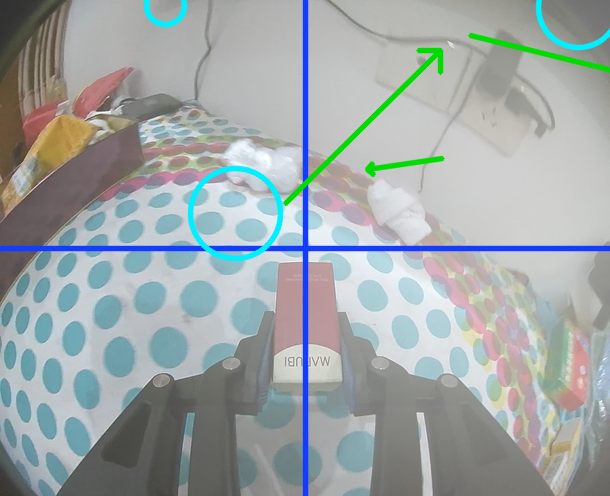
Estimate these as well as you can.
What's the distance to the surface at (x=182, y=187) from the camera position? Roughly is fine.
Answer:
about 190 mm
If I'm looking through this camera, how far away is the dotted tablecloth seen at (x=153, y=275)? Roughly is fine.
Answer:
about 132 mm
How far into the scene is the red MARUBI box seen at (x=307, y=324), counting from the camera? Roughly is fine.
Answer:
about 99 mm
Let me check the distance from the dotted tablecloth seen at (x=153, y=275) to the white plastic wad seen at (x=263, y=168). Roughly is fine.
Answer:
about 121 mm
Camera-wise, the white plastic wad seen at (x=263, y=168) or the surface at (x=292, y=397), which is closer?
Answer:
the surface at (x=292, y=397)
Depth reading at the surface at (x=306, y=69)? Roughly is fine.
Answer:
about 216 mm
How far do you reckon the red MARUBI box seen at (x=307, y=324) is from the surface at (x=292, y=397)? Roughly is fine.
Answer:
about 44 mm
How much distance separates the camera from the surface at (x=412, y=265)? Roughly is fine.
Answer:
about 184 mm
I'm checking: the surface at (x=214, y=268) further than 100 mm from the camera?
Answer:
yes
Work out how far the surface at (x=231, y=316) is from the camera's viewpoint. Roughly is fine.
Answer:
about 128 mm
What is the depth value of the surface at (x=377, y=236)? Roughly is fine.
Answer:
about 198 mm
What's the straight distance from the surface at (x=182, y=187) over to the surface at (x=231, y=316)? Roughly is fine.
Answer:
about 137 mm
